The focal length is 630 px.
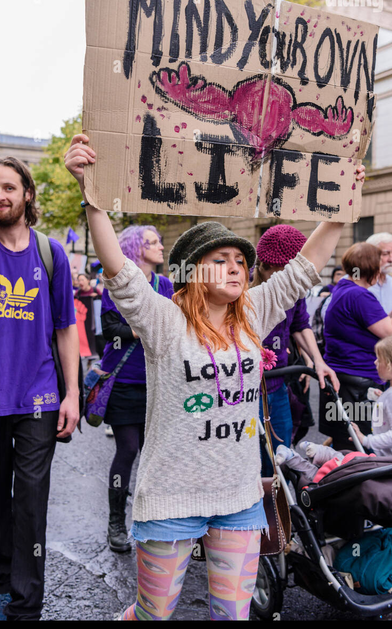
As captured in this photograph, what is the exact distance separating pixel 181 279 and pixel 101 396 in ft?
6.05

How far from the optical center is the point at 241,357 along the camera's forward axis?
90.8 inches

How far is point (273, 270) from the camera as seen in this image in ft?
12.3

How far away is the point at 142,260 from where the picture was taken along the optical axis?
161 inches

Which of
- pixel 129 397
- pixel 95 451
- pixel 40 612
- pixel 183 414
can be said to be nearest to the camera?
pixel 183 414

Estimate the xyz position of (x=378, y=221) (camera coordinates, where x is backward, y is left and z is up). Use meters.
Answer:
(-21.01, -6.12, 3.11)

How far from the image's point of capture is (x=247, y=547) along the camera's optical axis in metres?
2.27

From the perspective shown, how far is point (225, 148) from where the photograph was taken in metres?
2.30

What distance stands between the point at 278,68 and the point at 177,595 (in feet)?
6.50

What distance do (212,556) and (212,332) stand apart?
808mm

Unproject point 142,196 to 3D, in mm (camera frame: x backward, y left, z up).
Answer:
(-2178, 188, 409)

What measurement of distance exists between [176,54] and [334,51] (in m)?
0.68

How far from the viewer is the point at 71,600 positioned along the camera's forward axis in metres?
3.38

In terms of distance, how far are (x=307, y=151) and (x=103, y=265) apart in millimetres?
940

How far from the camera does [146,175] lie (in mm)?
2169

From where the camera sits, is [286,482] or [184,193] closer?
[184,193]

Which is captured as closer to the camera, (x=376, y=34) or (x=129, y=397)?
(x=376, y=34)

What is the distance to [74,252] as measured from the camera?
1474 centimetres

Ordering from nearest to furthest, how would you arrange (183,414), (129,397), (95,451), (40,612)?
(183,414), (40,612), (129,397), (95,451)

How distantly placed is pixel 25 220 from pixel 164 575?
1.72 meters

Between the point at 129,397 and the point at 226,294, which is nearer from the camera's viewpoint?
the point at 226,294

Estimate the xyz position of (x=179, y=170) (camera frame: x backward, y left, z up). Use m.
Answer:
(-2.22, 0.06, 0.51)

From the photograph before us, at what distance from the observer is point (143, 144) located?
84.7 inches
